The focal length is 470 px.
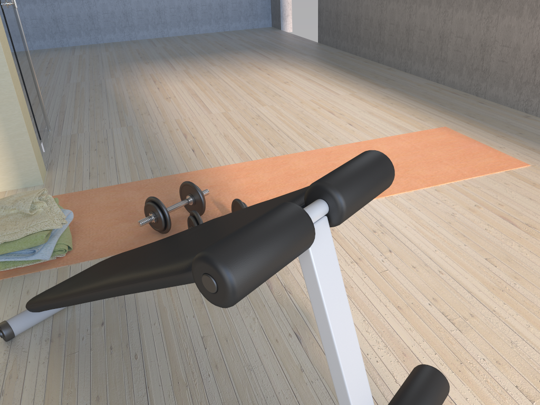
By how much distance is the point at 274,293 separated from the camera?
1.68 metres

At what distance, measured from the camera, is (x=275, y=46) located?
6188mm

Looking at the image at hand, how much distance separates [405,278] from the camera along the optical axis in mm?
1724

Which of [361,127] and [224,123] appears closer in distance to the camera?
[361,127]

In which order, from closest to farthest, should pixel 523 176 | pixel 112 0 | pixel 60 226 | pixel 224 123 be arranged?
1. pixel 60 226
2. pixel 523 176
3. pixel 224 123
4. pixel 112 0

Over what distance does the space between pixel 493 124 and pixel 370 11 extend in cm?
240

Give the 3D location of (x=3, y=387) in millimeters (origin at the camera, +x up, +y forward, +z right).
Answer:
(-539, 1361, -774)

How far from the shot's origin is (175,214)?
223 centimetres

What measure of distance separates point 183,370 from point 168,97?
10.4 feet

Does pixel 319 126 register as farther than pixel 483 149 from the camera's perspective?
Yes

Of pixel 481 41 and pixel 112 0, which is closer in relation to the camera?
pixel 481 41

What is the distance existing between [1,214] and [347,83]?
317 centimetres

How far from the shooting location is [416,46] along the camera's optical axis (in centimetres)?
434

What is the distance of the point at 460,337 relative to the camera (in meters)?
1.45

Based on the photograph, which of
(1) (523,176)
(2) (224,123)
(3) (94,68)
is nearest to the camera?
(1) (523,176)

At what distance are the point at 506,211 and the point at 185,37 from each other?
6251 mm

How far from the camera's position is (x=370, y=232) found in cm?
202

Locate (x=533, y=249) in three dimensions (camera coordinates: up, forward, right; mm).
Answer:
(-184, 1848, 1041)

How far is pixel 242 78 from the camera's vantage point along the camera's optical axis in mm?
4653

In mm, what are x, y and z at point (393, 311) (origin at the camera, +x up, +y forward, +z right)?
(-366, 1570, 413)

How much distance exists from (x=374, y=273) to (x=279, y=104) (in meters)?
2.32

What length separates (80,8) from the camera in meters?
6.88

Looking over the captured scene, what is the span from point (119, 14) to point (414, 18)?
4696 millimetres
